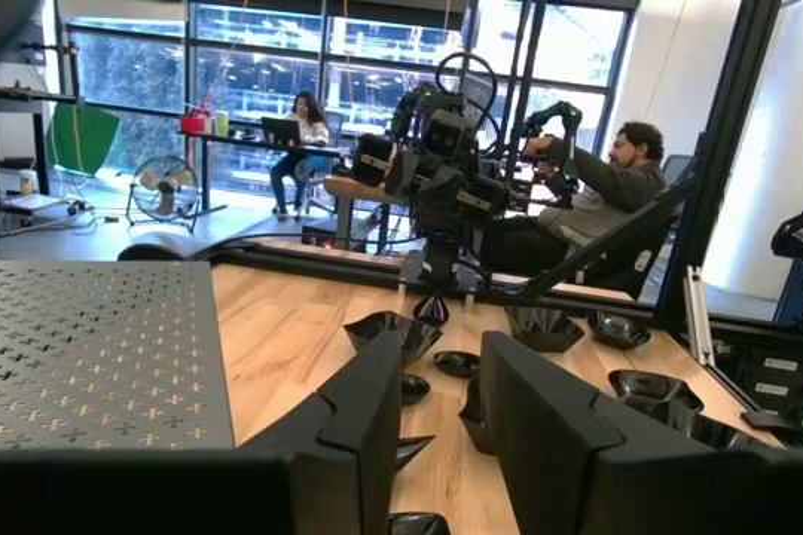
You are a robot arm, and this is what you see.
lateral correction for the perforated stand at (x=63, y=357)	Left.
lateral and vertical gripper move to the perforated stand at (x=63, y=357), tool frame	Left by 16.3 centimeters; down by 5.4 centimeters.
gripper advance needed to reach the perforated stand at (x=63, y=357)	9.2 centimeters.
